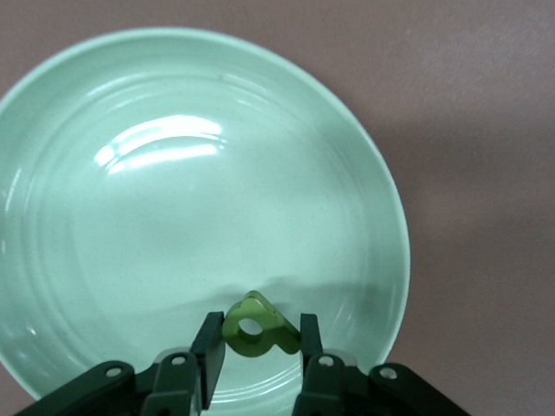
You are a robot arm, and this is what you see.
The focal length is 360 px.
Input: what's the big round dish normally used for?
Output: serving or holding food
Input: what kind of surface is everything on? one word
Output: table
Input: If I'm looking through this camera, how far away is the green plate at (x=99, y=217) (centimetres)? Tell me briefly.
Output: Roughly 17.5 cm.
Input: distance between the surface at (x=57, y=233) and the green plate at (x=99, y=217) (centimetres)? Tell me briefly.
Output: Around 2.4 cm, point to point.
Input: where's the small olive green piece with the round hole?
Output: between the black gripper fingers
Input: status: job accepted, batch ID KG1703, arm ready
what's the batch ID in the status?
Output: KG1703
